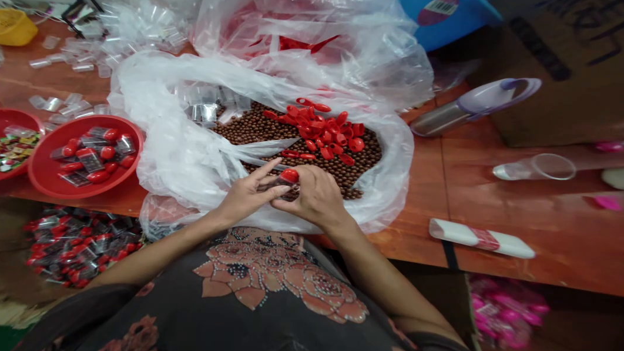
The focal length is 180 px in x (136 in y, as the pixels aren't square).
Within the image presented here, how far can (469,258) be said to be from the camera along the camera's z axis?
0.524 metres

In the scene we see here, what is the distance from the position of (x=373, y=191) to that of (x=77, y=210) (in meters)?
0.871

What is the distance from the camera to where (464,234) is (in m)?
0.500

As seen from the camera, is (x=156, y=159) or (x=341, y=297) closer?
(x=341, y=297)

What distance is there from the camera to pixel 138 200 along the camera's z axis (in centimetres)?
32.1

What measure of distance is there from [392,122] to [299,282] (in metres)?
0.389

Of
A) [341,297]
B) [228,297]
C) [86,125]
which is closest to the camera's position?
[228,297]

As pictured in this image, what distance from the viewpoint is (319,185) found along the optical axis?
304mm

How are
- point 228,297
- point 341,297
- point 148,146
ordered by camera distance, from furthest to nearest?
point 148,146 → point 341,297 → point 228,297

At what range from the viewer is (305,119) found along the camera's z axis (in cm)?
41.3

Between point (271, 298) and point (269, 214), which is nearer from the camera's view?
point (271, 298)

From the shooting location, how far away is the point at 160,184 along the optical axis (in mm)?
274

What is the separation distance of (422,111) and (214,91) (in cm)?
54.5

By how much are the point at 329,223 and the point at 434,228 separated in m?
0.287

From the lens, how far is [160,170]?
0.846 ft

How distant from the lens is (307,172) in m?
0.299

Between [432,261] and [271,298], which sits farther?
[432,261]

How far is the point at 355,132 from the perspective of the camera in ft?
1.509

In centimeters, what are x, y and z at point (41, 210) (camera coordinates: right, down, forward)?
(-92.8, 17.8, 37.5)

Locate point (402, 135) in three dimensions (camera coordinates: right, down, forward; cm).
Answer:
(15.8, -10.4, 43.3)

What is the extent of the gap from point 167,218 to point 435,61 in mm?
852

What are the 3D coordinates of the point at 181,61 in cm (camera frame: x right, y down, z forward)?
(-25.7, -31.2, 29.7)

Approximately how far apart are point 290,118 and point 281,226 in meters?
0.300
